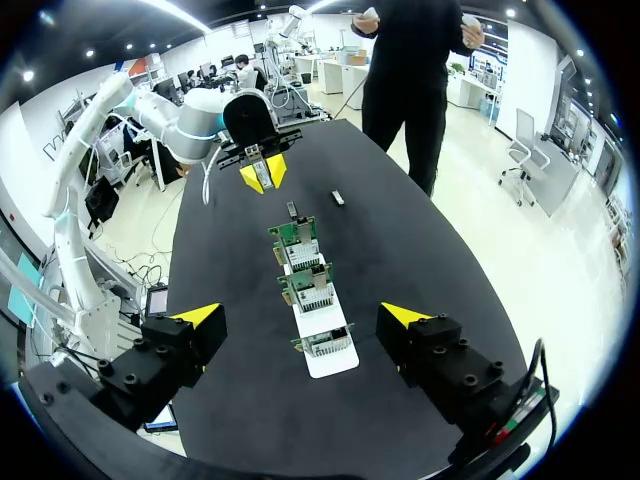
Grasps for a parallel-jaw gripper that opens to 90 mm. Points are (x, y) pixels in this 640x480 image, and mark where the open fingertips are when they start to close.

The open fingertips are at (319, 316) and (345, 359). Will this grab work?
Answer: Yes

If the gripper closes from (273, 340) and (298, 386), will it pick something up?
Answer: No

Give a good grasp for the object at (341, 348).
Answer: [[312, 317], [323, 359]]

